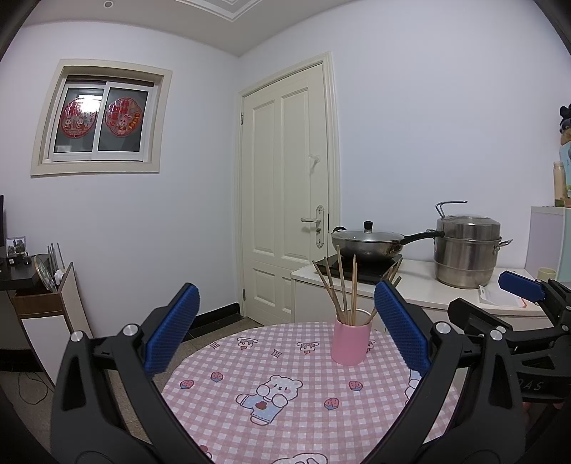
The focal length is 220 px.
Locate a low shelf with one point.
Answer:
[46,296]

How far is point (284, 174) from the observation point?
1.49 meters

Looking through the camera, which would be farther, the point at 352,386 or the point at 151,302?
the point at 151,302

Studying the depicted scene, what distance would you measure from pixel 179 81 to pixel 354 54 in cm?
133.7

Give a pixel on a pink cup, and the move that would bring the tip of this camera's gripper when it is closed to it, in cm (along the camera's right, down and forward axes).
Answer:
(350, 341), offset (12.6, 21.0, 25.4)

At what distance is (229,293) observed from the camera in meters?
1.88

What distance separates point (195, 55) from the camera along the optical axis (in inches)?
56.00

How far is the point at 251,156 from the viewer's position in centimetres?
170.3

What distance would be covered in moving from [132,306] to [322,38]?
7.761 feet

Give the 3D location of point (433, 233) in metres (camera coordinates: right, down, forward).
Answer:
(0.464, 0.043, 0.591)

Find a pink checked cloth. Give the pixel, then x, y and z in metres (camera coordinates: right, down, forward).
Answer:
(278, 399), at (-0.016, 0.321, 0.298)

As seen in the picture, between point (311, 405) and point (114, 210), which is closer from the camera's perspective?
point (311, 405)

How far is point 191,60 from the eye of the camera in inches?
55.63

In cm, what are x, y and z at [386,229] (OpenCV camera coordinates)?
(50.8, 4.8, 106.1)

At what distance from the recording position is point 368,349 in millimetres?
438

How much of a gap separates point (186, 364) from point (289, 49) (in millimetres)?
1974

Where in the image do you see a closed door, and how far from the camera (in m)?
[289, 200], 1.481 m

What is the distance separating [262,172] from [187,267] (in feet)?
3.08

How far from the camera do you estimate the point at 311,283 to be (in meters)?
0.78

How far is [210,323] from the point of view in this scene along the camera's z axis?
1699mm

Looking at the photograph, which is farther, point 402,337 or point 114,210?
point 114,210
